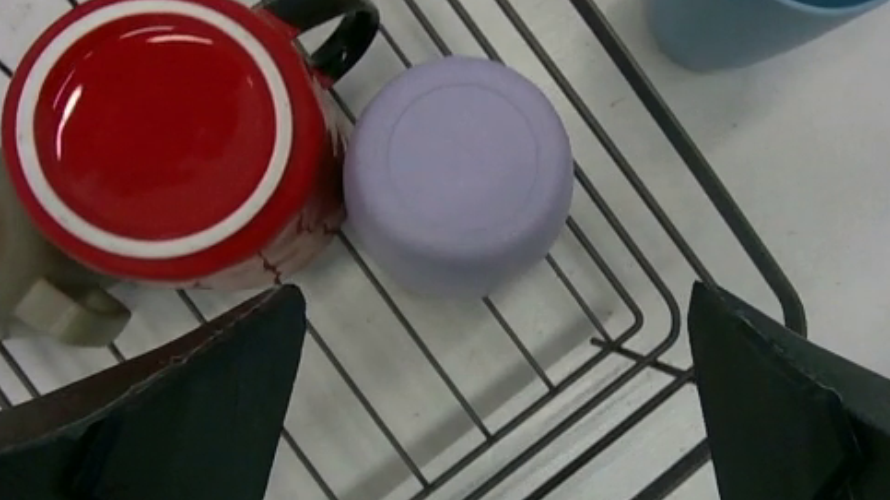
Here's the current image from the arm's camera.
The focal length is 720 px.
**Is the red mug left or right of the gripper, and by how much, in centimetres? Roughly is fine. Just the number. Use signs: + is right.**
-9

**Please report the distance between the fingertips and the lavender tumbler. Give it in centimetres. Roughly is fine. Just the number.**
5

